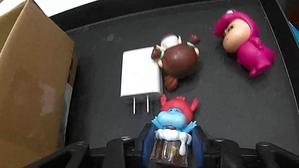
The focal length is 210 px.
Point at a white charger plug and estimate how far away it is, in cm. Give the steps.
Pixel: (139, 77)
Endpoints: (120, 81), (161, 79)
Size in the image = √((161 - 120)² + (81 - 79)²) = 41 px
True size ≈ 3.7 cm
Distance = focal length · true size / size in the image = 210 · 3.7 / 41 = 19.0 cm
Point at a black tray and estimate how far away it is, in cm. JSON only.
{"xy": [252, 108], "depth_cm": 16.9}
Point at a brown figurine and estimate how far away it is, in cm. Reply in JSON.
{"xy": [179, 63], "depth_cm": 17.3}
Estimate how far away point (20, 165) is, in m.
0.110
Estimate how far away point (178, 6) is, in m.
0.236
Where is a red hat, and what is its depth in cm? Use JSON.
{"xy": [180, 105], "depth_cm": 14.3}
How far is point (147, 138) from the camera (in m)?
0.111
